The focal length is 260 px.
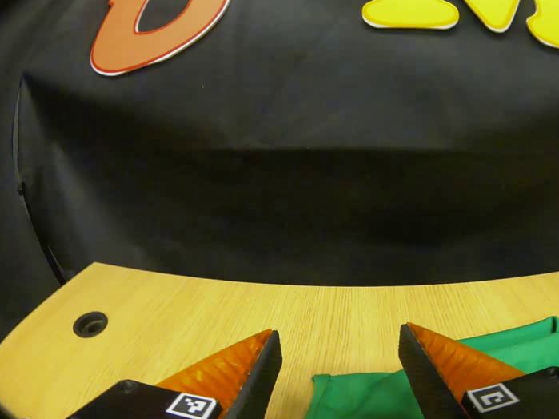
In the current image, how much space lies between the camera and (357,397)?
14.0 cm

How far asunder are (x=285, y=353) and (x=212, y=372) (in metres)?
0.137

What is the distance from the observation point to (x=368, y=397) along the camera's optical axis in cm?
13.7

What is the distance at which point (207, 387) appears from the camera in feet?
0.231

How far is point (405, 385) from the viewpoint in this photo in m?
0.135

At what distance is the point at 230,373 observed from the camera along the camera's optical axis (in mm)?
83

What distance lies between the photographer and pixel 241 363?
0.093 meters

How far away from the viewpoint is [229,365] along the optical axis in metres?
0.090

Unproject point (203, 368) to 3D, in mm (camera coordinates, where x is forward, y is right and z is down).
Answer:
(86, -37, 74)

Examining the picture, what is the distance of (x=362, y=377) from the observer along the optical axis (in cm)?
15.6

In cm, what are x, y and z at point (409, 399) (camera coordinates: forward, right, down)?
(12.3, 8.5, 16.5)
